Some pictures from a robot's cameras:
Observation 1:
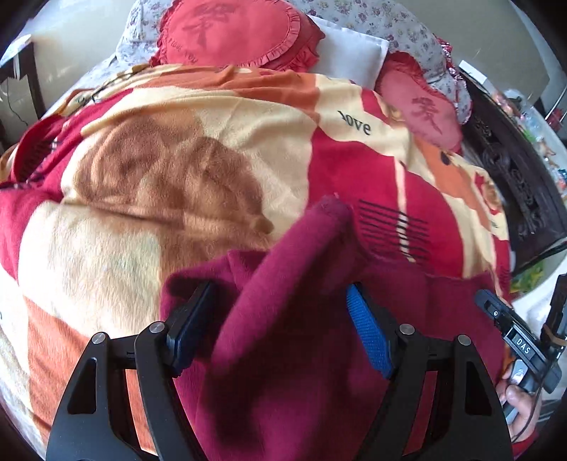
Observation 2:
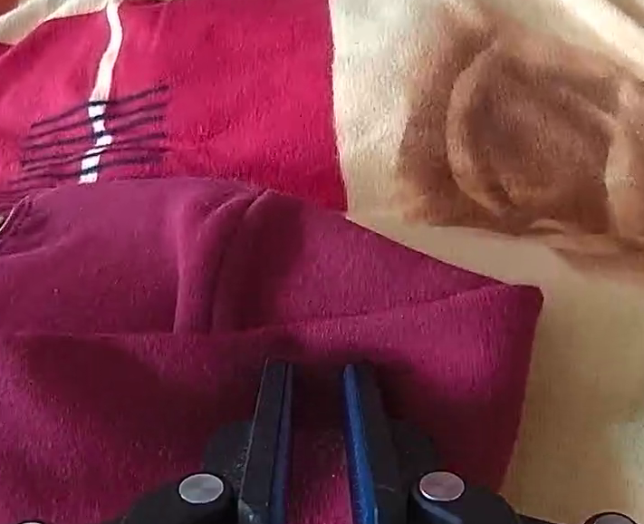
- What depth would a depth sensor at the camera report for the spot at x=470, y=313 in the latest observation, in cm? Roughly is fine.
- I'd say 11 cm.
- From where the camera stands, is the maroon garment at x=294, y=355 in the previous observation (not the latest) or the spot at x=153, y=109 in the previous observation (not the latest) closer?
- The maroon garment at x=294, y=355 in the previous observation (not the latest) is nearer the lens.
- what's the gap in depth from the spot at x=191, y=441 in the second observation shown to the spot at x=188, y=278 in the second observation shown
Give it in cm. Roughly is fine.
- I'd say 3 cm.
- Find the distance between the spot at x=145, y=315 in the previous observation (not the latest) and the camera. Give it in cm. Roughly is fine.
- Around 10 cm.
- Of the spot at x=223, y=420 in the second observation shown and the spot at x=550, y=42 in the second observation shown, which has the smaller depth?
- The spot at x=223, y=420 in the second observation shown is the nearer one.
